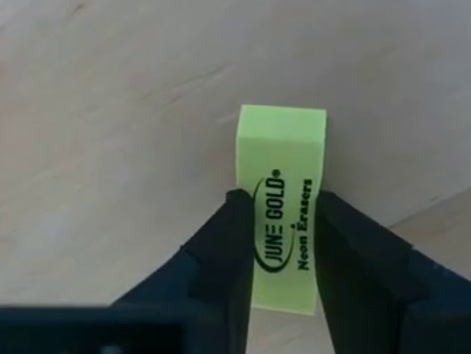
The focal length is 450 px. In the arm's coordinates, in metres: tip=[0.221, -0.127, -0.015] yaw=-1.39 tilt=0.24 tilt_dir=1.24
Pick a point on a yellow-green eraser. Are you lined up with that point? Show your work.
Yellow-green eraser: at (281, 166)
Spot straight below the gripper: (287, 209)
Error right in the picture ~ -0.001 m
Error up in the picture ~ 0.012 m
Picture right, in the arm's axes = (cos(yaw), sin(yaw)) = (cos(-1.39), sin(-1.39)) = (0.180, -0.984)
Picture up, in the arm's axes = (-sin(yaw), cos(yaw)) = (0.984, 0.180)
Move = error right * picture right + error up * picture up = -0.001 * (0.180, -0.984) + 0.012 * (0.984, 0.180) = (0.012, 0.003) m
Target = tip + move = (0.221, -0.127) + (0.012, 0.003) = (0.233, -0.124) m
Length of the move = sqrt(0.012**2 + 0.003**2) = 0.012 m
Lined up (within 0.02 m)? 0.012 < 0.02, so yes
